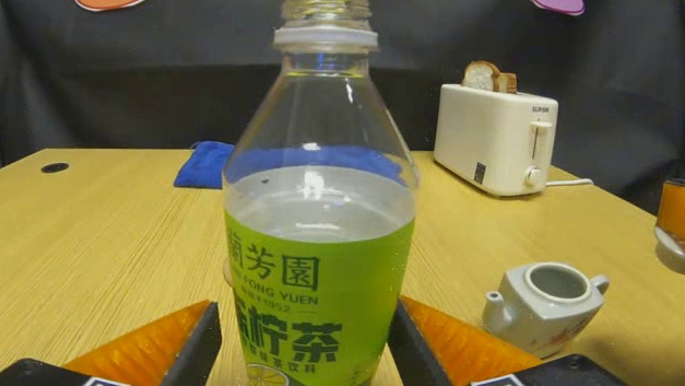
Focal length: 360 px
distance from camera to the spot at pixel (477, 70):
48.6cm.
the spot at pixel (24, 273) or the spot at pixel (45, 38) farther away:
The spot at pixel (45, 38).
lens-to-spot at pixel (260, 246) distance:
8.6cm.
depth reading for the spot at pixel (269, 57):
53.2cm.
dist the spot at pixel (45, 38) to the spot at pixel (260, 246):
79.7cm.
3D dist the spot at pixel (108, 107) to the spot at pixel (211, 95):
22.7cm.
